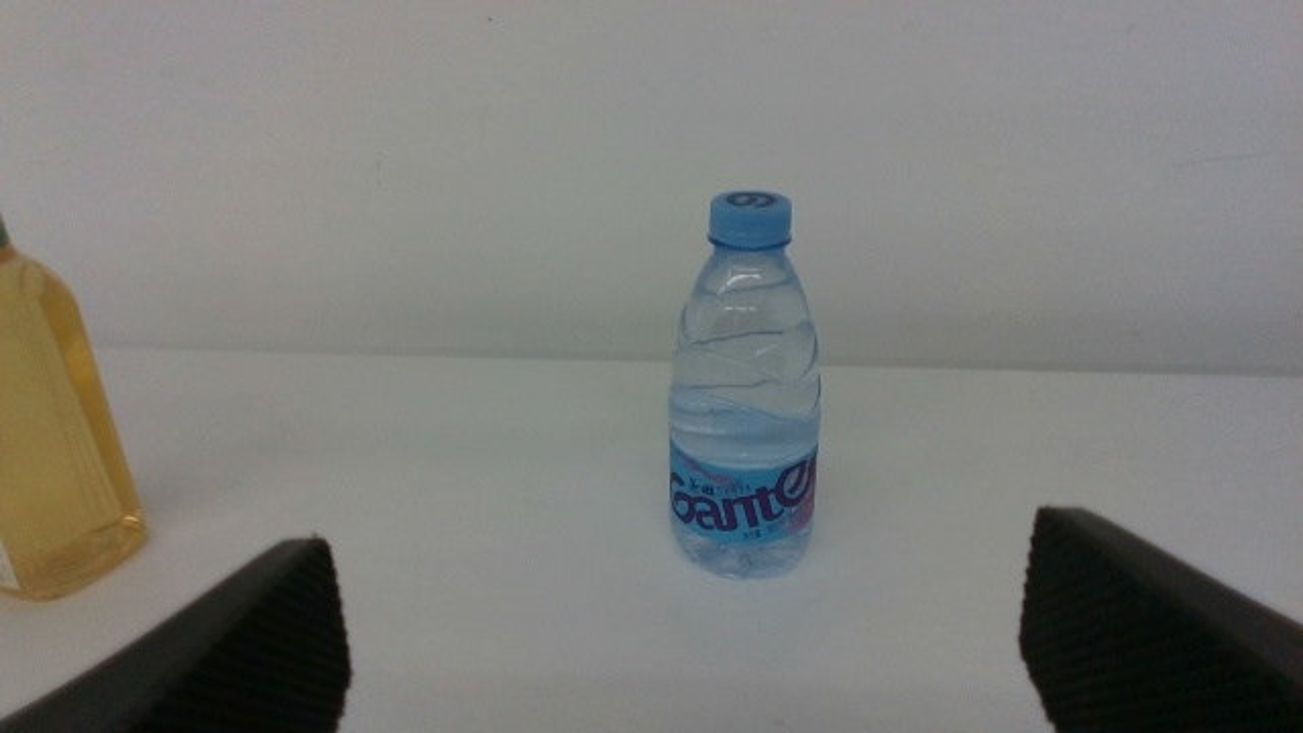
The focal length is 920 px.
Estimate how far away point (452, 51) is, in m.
0.584
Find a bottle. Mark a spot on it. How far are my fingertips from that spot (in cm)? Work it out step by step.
Where the fingertips would meet: at (694, 619), depth ≈ 11.9 cm
Bottle: at (744, 389), depth ≈ 34.9 cm
Forward = object depth - fingertip depth = 34.9 - 11.9 = 23.0 cm
Right of the fingertips ≈ 3.3 cm
Down from the fingertips ≈ -2.5 cm
Distance = sqrt(forward^2 + right^2 + down^2) = sqrt(23.0^2 + 3.3^2 + (-2.5)^2) = 23.4 cm
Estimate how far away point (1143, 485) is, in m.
0.468
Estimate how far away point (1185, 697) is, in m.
0.082
